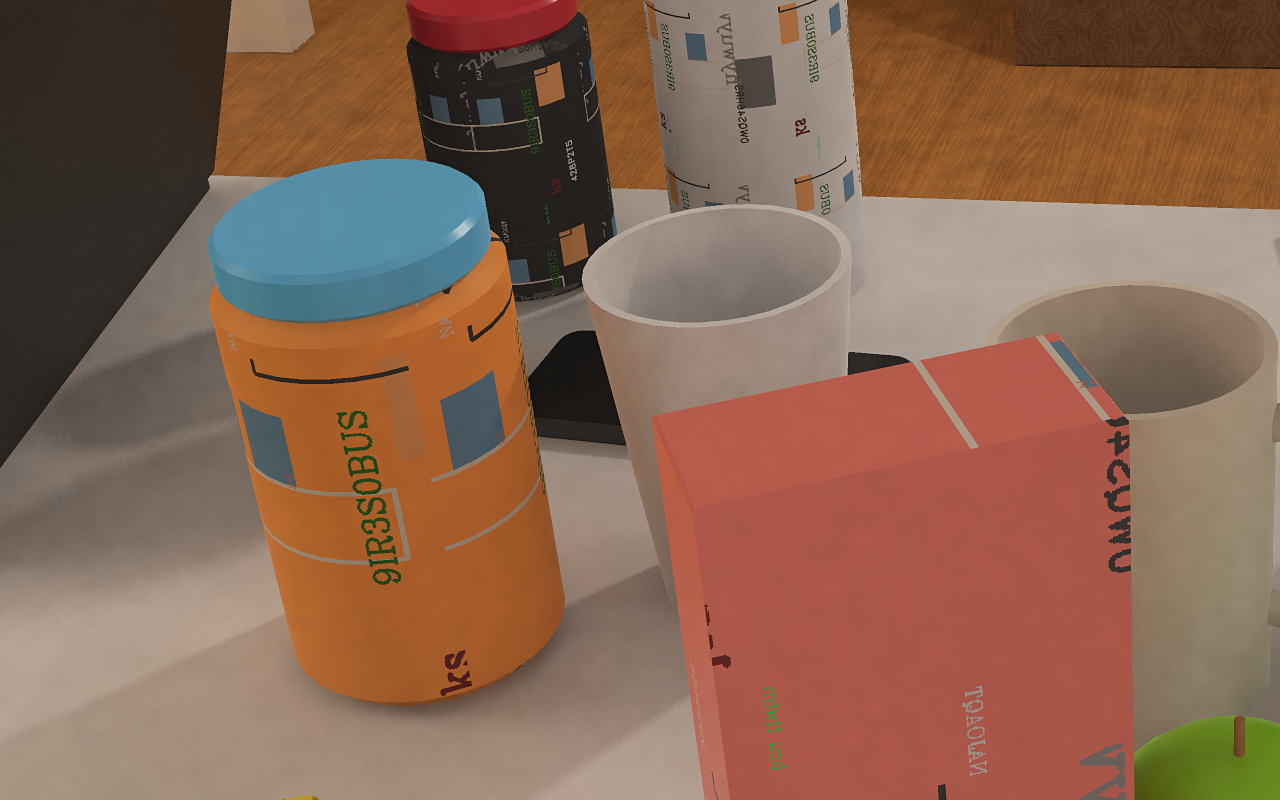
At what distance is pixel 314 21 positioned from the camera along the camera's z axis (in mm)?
3523

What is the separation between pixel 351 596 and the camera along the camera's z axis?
2.108ft

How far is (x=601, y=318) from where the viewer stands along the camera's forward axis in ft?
2.08

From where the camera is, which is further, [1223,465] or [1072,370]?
[1223,465]

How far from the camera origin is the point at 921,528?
439mm

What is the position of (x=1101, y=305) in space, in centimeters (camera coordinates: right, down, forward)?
(13.1, -2.7, 62.3)

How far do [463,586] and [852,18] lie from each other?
2.69 metres

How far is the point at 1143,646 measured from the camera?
0.59 metres

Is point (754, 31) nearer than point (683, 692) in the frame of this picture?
No

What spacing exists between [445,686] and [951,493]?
26.0 centimetres

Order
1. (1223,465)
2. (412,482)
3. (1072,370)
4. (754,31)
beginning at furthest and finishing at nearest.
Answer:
(754,31) → (412,482) → (1223,465) → (1072,370)

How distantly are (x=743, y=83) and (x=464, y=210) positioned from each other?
21.4cm

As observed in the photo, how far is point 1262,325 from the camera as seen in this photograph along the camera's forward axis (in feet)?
1.94

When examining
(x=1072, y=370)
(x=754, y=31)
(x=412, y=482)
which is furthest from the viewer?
(x=754, y=31)

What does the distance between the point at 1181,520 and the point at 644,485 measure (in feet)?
0.56

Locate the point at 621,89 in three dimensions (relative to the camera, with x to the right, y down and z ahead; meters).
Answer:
(-0.026, -0.439, 3.106)

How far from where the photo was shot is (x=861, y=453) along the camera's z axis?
17.21 inches

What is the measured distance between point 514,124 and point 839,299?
0.26 metres

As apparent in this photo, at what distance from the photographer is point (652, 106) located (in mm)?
3037

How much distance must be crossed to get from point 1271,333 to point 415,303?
0.759 ft

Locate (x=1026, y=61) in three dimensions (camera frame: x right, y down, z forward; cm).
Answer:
(52.6, -46.1, 299.0)

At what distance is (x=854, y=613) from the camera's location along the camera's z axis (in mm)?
446
